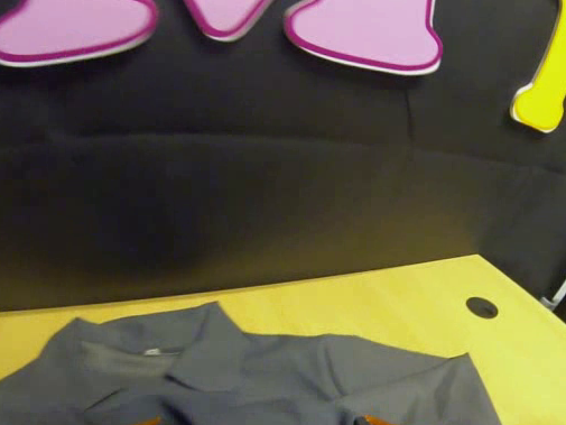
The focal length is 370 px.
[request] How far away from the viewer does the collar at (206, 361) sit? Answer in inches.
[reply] Somewhere near 12.3 inches.
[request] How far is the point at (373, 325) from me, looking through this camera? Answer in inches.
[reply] The camera is 15.7 inches from the point at (373, 325).
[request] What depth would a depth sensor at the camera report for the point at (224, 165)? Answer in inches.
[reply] Roughly 11.6 inches.
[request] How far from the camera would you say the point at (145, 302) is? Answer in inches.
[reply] Maybe 15.6 inches.
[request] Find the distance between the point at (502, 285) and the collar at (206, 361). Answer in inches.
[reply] Roughly 18.7 inches in a straight line.
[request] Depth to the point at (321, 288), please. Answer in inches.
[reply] That's 18.3 inches.
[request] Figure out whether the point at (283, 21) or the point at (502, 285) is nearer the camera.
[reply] the point at (283, 21)
